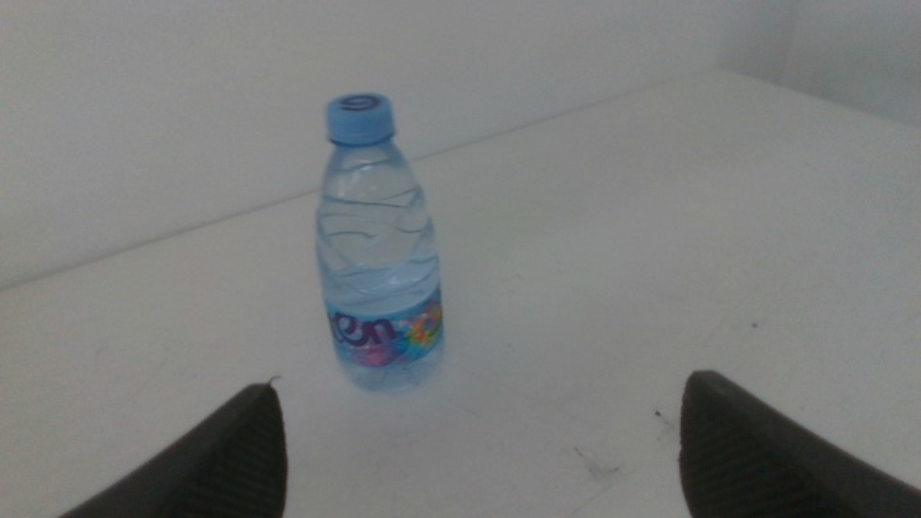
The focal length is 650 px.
Operator: what sideways move puts the gripper in line with the bottle? No need to be exact. Spell it out.
Robot: Four centimetres to the left
